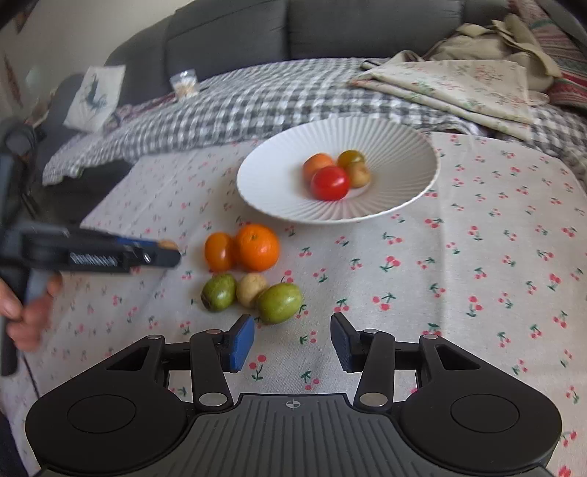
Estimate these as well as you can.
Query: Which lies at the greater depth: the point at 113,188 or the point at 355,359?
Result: the point at 113,188
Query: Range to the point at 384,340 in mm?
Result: 88 mm
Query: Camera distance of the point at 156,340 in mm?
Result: 82 mm
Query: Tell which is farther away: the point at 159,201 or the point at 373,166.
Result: the point at 159,201
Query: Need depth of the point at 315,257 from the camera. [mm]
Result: 240 mm
